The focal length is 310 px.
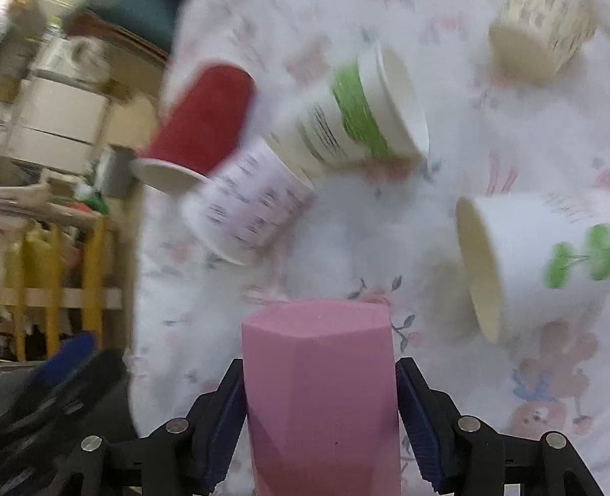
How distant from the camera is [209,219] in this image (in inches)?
7.51

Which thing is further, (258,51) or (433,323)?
(258,51)

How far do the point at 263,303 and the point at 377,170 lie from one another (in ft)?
0.415

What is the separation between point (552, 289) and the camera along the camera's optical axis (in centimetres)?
9.0

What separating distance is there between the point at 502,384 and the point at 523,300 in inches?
3.04

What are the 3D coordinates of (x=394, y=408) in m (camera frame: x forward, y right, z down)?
(0.088, 0.029, 0.052)

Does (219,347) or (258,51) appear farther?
(258,51)

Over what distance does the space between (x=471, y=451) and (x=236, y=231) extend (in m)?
0.173

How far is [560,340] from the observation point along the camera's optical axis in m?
0.122

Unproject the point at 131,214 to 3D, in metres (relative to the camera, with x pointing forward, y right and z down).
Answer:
(1.375, -0.861, -0.187)

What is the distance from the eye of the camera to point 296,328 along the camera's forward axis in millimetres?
90

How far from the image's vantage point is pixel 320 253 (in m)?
0.216

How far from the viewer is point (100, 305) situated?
1.227 m

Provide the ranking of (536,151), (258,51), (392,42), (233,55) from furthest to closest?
(233,55) → (258,51) → (392,42) → (536,151)

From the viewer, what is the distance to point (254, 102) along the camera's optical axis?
27.7 centimetres

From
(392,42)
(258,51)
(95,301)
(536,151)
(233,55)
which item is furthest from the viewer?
(95,301)

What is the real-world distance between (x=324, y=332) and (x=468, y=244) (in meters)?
0.099

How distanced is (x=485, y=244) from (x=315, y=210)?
0.138 m

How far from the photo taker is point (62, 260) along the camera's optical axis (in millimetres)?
1268

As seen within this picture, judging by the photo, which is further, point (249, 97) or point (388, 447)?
point (249, 97)

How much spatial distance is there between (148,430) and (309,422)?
0.887 ft

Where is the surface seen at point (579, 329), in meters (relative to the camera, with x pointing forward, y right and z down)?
(0.117, 0.151, 0.040)

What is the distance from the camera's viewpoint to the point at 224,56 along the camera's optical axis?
0.325 meters
